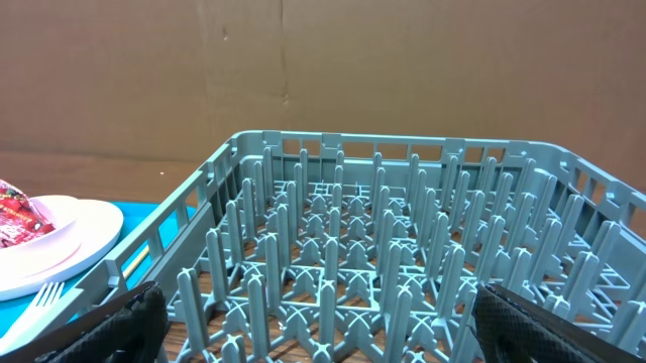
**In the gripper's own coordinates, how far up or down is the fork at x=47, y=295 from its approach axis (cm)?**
It's 16.5 centimeters down in the gripper's frame.

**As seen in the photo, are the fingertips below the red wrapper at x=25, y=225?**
Yes.

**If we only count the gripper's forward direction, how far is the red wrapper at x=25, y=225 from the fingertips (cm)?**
Around 24.2 centimeters forward.

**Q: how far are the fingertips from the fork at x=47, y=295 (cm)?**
About 35.9 centimeters straight-line.

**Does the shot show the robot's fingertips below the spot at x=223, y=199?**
Yes.

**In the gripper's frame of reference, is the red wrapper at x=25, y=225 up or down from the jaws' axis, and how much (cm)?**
It's 13.0 centimeters down.

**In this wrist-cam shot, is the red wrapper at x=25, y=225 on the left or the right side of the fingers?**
Left.

